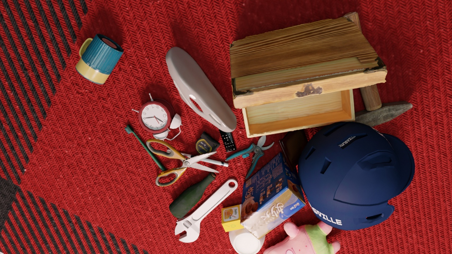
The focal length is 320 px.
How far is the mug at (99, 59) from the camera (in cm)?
85.6
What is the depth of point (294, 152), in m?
0.861
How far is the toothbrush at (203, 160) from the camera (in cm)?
95.1
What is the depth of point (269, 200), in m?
0.826
